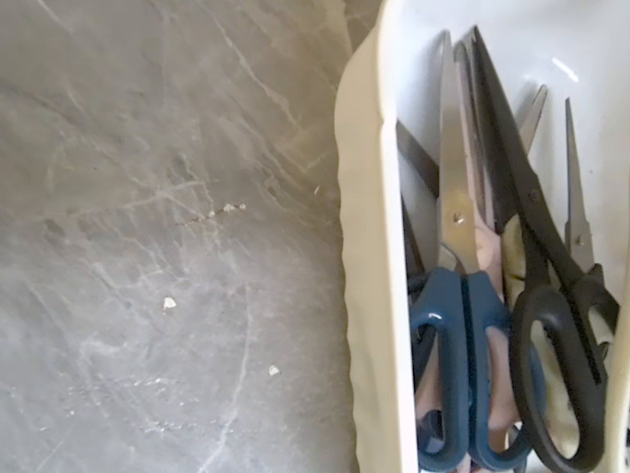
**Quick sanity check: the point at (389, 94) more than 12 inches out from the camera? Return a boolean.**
false

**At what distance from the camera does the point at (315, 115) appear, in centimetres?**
around 21.9 centimetres

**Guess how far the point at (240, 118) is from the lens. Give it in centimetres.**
around 20.8 centimetres

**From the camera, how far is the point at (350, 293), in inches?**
around 8.1 inches

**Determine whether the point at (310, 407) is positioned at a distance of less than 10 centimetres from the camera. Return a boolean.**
false

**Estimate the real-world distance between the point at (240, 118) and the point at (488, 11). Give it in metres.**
around 0.109 metres

